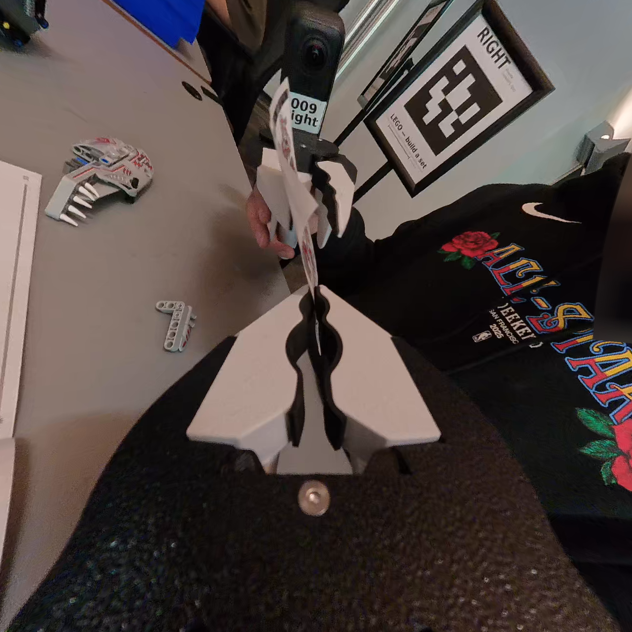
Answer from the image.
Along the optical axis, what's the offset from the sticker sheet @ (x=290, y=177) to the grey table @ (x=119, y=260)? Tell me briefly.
It's 110 millimeters farther away.
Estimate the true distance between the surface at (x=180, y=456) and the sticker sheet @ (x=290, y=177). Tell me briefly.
100 millimeters
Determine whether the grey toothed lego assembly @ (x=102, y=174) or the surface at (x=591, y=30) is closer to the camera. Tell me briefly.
The grey toothed lego assembly @ (x=102, y=174) sits closer.
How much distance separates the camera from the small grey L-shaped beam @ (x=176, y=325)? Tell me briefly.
About 212 millimeters from the camera.
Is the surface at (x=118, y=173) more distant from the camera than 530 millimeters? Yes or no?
No.
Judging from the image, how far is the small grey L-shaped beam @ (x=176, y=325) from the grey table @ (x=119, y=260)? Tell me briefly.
Roughly 71 millimeters.
